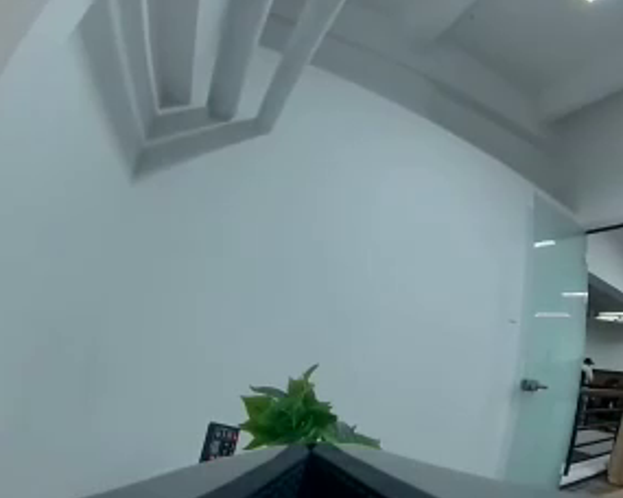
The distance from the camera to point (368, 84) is 2.02 meters.
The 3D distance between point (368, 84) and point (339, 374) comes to 1.75 meters.
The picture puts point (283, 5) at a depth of 1.93 meters.
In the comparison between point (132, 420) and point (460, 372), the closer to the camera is point (132, 420).
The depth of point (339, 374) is 1.44 meters.
